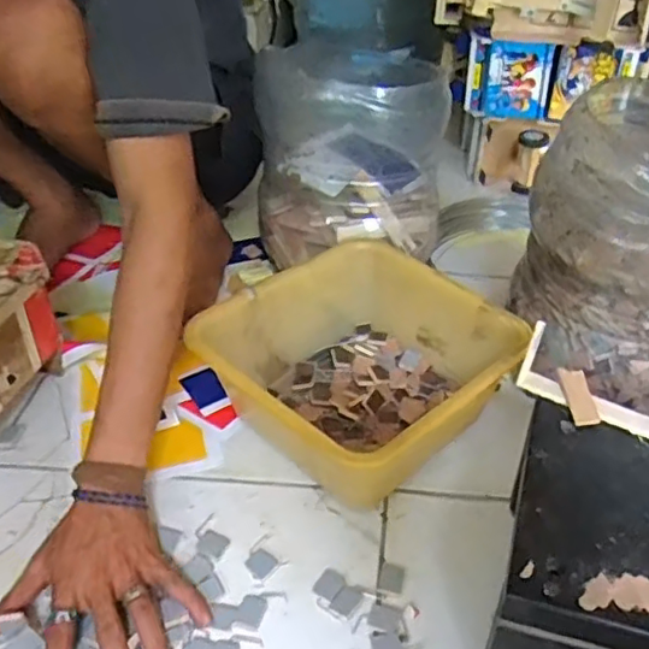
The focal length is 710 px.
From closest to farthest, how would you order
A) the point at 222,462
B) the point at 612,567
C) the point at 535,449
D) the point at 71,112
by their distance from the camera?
the point at 612,567 < the point at 535,449 < the point at 71,112 < the point at 222,462

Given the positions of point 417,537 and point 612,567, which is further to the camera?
point 417,537

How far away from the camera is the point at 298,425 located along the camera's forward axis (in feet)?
2.078

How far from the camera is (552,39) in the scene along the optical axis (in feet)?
3.497

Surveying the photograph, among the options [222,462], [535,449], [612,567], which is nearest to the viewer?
[612,567]

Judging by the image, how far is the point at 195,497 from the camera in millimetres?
712

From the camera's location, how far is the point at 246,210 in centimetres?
109.0

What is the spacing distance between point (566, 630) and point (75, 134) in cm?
57.4

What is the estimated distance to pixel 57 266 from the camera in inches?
40.04

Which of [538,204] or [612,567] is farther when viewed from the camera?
[538,204]

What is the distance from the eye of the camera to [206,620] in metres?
0.607

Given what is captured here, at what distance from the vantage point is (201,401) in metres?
0.806

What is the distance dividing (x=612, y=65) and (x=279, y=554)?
0.886m

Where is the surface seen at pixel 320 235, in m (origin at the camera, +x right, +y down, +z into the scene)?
(-0.003, -0.112, 0.889)

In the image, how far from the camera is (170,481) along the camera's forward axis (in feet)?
2.391

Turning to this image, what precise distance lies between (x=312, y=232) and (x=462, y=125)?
0.522m

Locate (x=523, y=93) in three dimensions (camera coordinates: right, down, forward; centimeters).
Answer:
(32.2, -37.6, 111.0)

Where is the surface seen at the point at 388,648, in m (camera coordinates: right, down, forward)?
(0.054, 0.263, 0.590)

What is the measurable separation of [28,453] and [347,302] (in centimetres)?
37.2

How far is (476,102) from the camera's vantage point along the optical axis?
1151 millimetres

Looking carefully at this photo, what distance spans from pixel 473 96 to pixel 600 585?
2.846 ft

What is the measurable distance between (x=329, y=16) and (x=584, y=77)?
52.0cm
